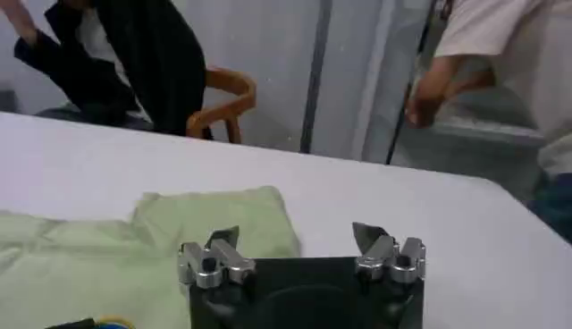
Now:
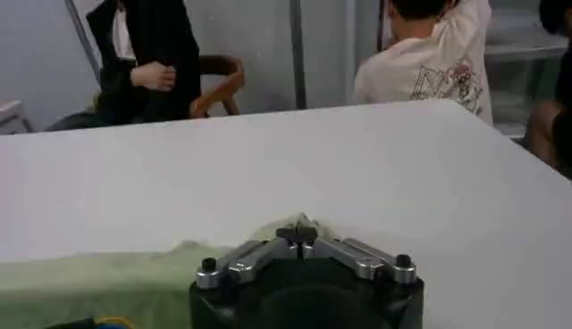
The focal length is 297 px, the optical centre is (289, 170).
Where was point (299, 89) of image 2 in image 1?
[307, 125]
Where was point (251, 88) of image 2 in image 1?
[258, 113]
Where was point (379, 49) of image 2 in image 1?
[403, 110]
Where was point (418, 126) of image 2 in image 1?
[459, 212]
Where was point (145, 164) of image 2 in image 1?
[102, 184]
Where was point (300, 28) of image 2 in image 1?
[322, 66]
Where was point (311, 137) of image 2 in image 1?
[326, 196]
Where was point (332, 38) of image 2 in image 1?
[351, 84]
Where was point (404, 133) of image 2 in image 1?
[443, 218]
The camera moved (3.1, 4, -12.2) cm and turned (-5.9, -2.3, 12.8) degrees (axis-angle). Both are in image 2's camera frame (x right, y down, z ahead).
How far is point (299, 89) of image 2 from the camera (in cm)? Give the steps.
In image 1: (307, 125)
Lens distortion: small
Without the rotation = (307, 125) rotated by (5.9, 2.3, -12.8) degrees = (305, 89)
Shift in x = 305 - 299 = 6 px, too small to triangulate
Depth ≈ 188.3 cm
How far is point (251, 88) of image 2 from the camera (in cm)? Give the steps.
In image 1: (258, 113)
Lens distortion: small
Without the rotation = (258, 113) rotated by (5.9, 2.3, -12.8) degrees = (254, 88)
Shift in x = 254 - 251 = 3 px, too small to triangulate
Depth ≈ 189.6 cm
